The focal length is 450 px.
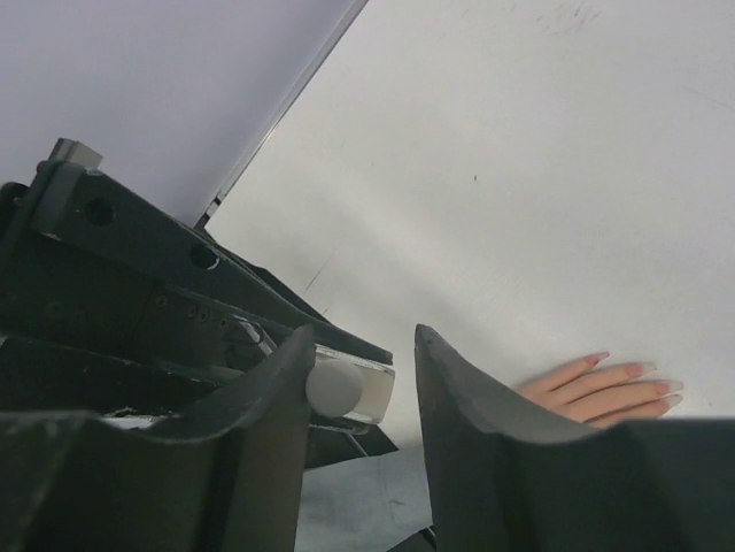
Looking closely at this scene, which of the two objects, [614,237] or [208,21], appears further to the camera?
[208,21]

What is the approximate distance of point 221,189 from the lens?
27.31 inches

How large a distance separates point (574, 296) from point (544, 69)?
24.7cm

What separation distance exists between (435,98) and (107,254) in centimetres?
48.0

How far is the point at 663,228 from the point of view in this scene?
39.9 cm

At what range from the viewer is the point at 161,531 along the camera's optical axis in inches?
1.71

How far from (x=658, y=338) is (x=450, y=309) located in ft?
0.613

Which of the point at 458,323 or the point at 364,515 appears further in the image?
the point at 458,323

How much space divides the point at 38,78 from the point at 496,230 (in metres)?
0.516

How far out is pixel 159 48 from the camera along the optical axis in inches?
21.29

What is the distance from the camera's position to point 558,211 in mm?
441

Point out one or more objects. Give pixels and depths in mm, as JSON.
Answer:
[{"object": "nails", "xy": [643, 368], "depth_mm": 381}]

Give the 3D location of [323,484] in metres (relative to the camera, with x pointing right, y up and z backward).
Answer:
(-0.046, -0.205, -0.451)

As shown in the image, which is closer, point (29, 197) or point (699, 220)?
point (29, 197)

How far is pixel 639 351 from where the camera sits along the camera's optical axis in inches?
15.29

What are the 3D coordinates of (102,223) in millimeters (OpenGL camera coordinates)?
(-74, 16, -123)

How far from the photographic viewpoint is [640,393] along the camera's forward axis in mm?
371

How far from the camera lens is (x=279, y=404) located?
8.6 cm
